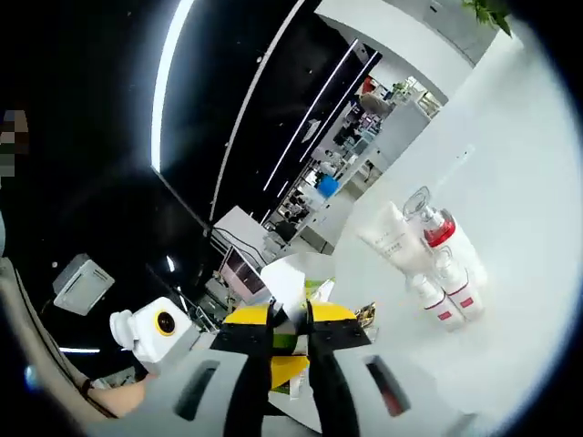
Q1. Estimate how far from the lens the point at <442, 137> is. Give it in metres. A rough figure will do.
A1. 0.5m

Q2. Estimate how far from the lens the point at <306, 173> is. Give it in metres. A rough figure will do.
A2. 5.7m

Q3. Estimate how far from the lens the point at <271, 67> is. Give it in metres. A rough figure will do.
A3. 2.3m

Q4. Estimate how far from the lens the point at <303, 239> is. Give it in metres. A rough figure will do.
A4. 4.0m

Q5. Estimate how far from the lens the point at <352, 135> is. Give it in metres. A rough figure will do.
A5. 4.4m

